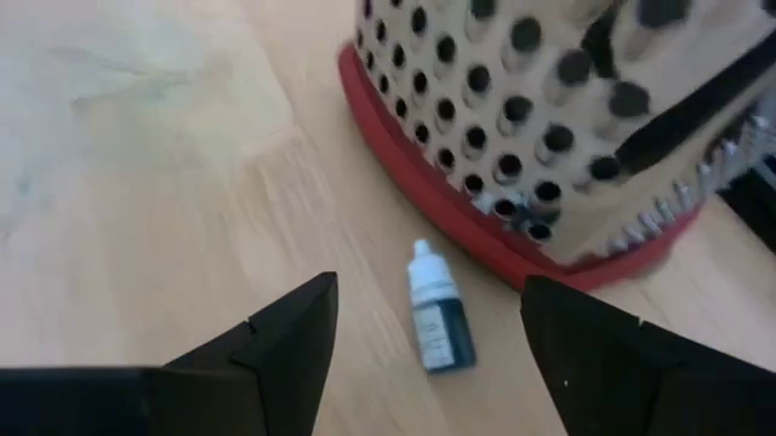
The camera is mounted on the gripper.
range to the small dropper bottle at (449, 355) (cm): 12
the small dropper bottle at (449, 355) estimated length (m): 0.05
